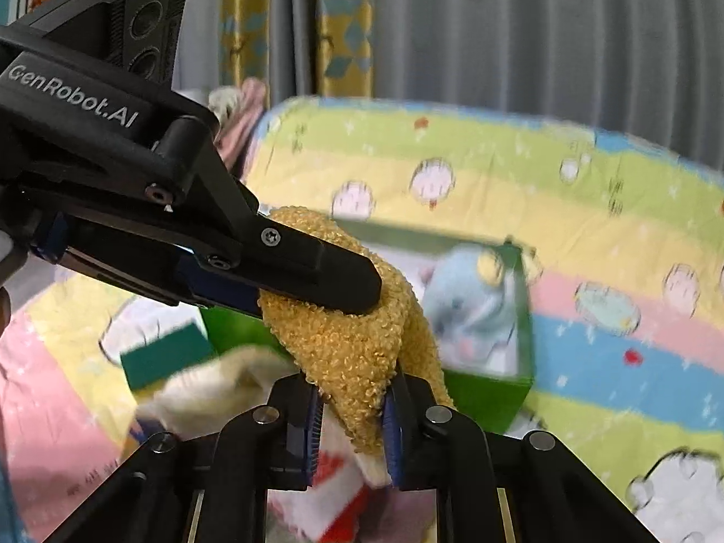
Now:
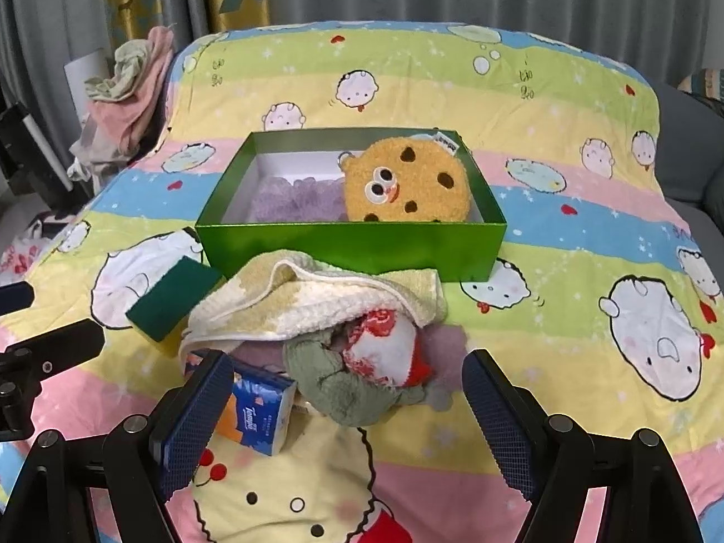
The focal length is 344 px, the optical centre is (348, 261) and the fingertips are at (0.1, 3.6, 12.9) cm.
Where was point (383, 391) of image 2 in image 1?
[290, 540]
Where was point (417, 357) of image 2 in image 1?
[348, 514]
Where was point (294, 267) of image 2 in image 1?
[255, 374]
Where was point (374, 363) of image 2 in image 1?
[285, 510]
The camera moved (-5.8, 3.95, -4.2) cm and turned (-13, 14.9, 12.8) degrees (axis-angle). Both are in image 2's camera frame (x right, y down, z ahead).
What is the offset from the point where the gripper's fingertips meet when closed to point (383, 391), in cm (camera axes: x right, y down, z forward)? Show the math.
Same point in image 1: (290, 540)
Lens distortion: large, but it mostly cancels out here
Corrected for the turn = (290, 540) rotated by (13, -14.9, -12.8) degrees = (260, 454)
Disparity in x = 260 - 383 = -123 px
Pixels from centre = 260 - 348 = -88 px
Depth = (focal length * move right - pixels from centre * move ahead) / disparity = (344 * (-5.8) - (-88) * (-4.2)) / (-123) = (-1995.2 - 369.6) / (-123) = -2364.8 / (-123) = 19.2 cm
Right of the camera: about 2.0 cm
Down from the camera: about 7.7 cm
Offset = (right, down, depth) - fingertips = (2.0, 7.7, 19.2) - (0.1, 3.6, 12.9) = (1.9, 4.1, 6.3) cm
Is that point where the fingertips would close? no
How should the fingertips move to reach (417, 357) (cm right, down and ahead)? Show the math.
Same point in image 1: (348, 514)
Lens distortion: large, but it mostly cancels out here
Corrected for the turn = (348, 514) rotated by (13, -14.9, -12.8) degrees = (305, 416)
Disparity in x = 305 - 417 = -112 px
Pixels from centre = 305 - 348 = -43 px
Depth = (focal length * move right - pixels from centre * move ahead) / disparity = (344 * (-5.8) - (-43) * (-4.2)) / (-112) = (-1995.2 - 180.6) / (-112) = -2175.8 / (-112) = 19.4 cm
Right of the camera: about 4.0 cm
Down from the camera: about 5.7 cm
Offset = (right, down, depth) - fingertips = (4.0, 5.7, 19.4) - (0.1, 3.6, 12.9) = (3.9, 2.1, 6.5) cm
Is that point where the fingertips would close? no
